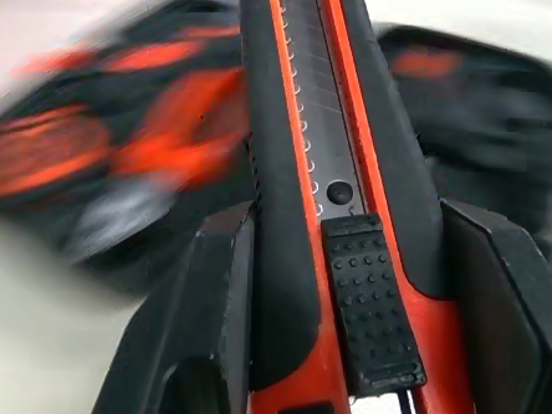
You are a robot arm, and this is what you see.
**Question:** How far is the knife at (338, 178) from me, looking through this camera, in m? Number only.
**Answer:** 0.097

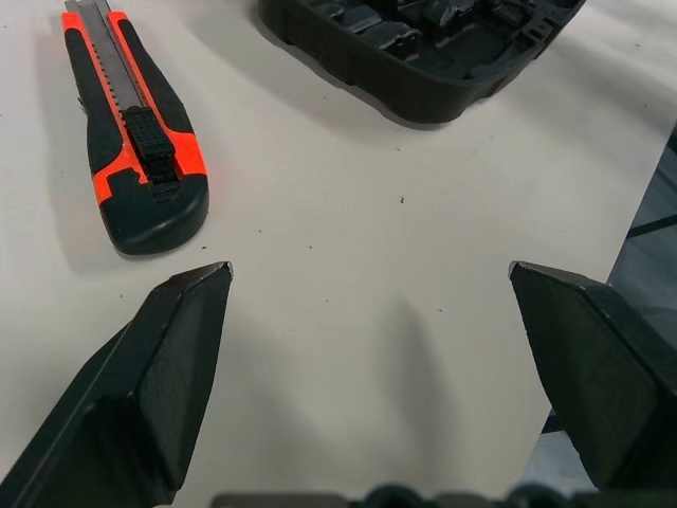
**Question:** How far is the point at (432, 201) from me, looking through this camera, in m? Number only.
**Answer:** 0.188

